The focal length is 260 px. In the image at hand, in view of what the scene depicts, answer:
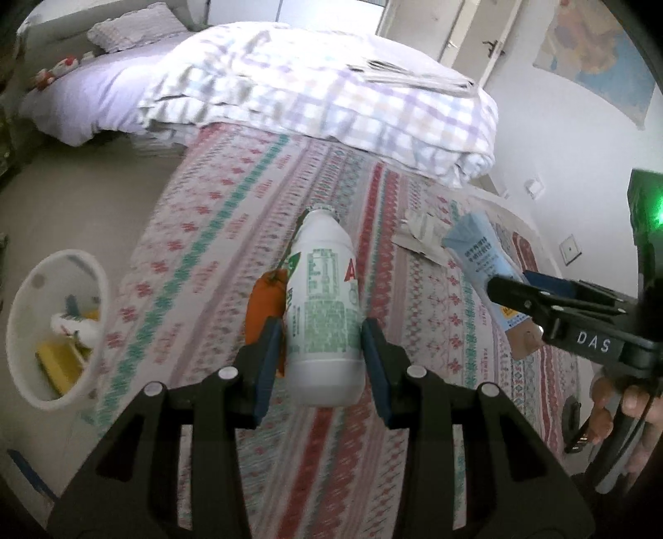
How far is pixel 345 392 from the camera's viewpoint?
0.102 meters

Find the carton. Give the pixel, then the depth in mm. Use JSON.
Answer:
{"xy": [481, 257], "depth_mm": 164}

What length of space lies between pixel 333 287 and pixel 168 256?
18.5 centimetres

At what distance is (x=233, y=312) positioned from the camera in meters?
0.207

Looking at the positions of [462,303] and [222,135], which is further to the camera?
[222,135]

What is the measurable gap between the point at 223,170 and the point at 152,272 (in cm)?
17.3

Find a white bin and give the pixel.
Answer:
(29, 315)

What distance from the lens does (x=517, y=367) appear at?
238mm

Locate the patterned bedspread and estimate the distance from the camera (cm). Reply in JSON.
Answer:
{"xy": [232, 216], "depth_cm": 26.9}

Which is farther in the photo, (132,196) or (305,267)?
(132,196)

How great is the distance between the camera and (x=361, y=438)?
0.168m

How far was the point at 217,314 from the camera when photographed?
7.96 inches

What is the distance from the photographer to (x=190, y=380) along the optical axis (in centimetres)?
16.3

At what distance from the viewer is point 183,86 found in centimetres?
31.2

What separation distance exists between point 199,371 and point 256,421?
0.449ft

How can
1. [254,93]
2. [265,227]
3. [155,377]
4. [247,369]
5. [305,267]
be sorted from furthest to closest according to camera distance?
1. [254,93]
2. [265,227]
3. [155,377]
4. [305,267]
5. [247,369]

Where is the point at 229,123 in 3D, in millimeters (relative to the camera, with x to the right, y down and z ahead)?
(-159, -238, 374)

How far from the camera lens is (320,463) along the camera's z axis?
0.149 metres

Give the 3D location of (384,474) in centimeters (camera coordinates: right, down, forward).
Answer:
(5.1, 17.3, 15.0)

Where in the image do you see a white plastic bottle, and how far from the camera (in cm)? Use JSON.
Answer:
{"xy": [323, 299], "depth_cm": 12.0}

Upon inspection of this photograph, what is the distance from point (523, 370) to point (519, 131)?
1.492 metres
